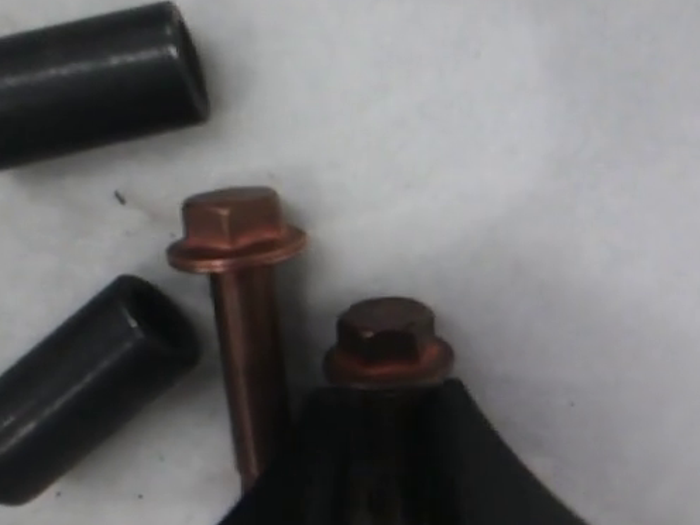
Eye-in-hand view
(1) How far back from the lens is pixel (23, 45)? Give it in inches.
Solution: By my estimate, pixel (23, 45) is 4 inches from the camera.
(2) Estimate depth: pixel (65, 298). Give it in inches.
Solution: The z-distance from the camera to pixel (65, 298) is 4 inches.
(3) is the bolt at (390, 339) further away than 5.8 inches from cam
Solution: no
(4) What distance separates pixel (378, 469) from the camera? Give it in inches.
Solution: Pixel (378, 469) has a depth from the camera of 4 inches.
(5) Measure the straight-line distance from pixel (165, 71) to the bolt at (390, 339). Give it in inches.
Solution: The straight-line distance between pixel (165, 71) and the bolt at (390, 339) is 2 inches.
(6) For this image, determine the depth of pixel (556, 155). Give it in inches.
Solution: Seen from the camera, pixel (556, 155) lies at a depth of 4 inches.
